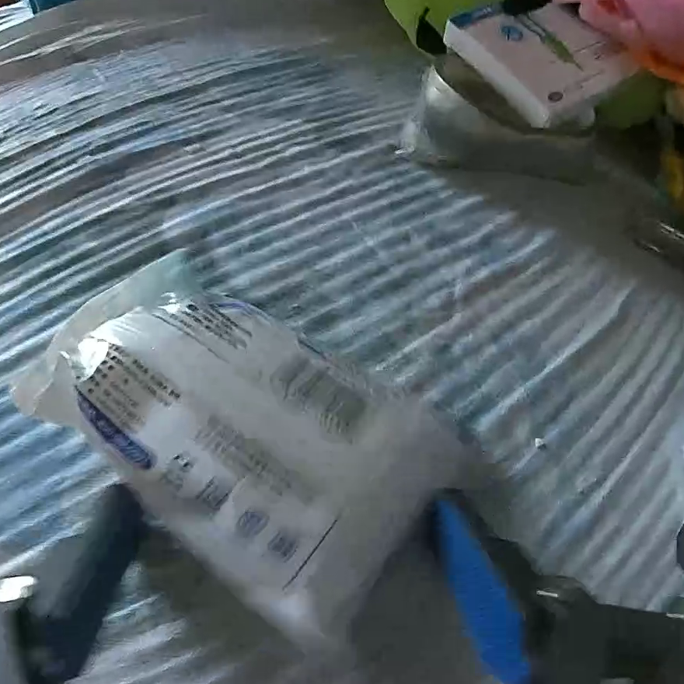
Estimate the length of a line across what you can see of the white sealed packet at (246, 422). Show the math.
True size ~ 5.6 cm
Edge pixels: (166, 530), (308, 342)
Size in pixels = sqrt((308 - 166)**2 + (530 - 342)**2) = 236 px
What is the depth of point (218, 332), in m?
0.114
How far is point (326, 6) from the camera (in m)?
0.347
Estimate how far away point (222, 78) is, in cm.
25.3
